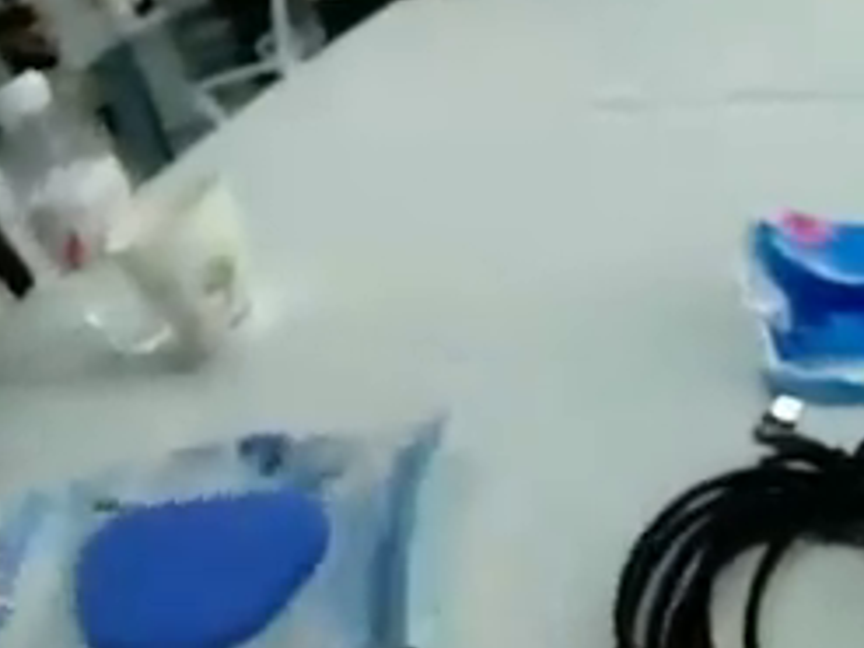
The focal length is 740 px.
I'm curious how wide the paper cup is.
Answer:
5.7 cm.
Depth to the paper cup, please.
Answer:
34.1 cm.
